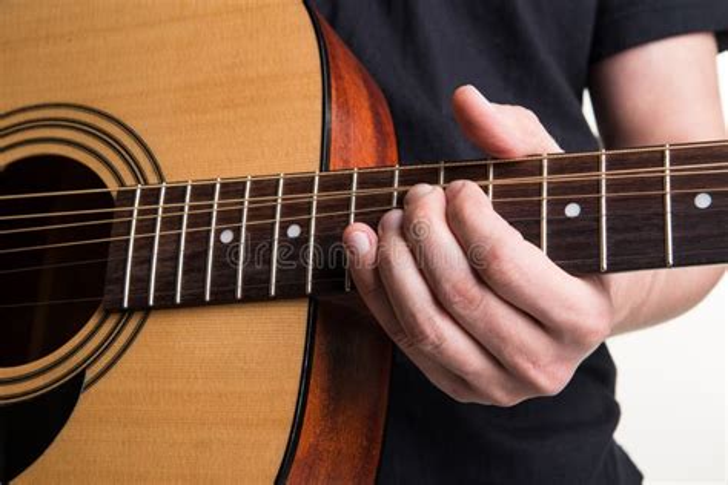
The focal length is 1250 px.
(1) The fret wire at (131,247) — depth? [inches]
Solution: 22.5 inches
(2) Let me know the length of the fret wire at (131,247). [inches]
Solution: 2.2 inches
